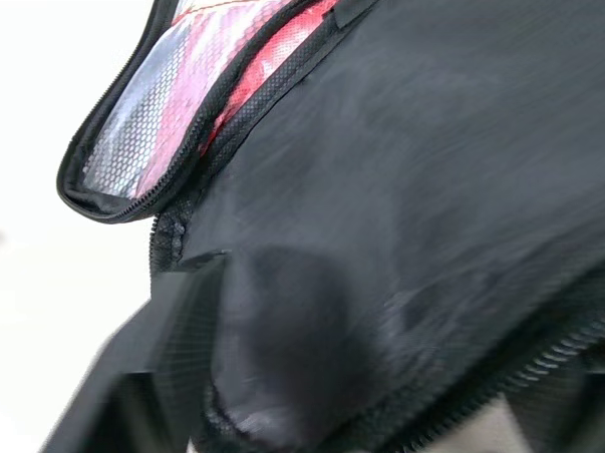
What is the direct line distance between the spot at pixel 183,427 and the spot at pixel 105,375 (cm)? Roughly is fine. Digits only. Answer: 2
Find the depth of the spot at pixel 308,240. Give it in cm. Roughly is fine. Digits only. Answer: 11
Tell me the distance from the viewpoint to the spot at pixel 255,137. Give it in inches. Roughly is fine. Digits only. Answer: 6
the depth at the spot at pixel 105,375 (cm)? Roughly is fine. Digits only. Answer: 6
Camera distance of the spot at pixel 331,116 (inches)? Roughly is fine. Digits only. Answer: 5
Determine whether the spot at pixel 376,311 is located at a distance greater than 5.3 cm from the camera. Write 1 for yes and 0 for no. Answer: 1
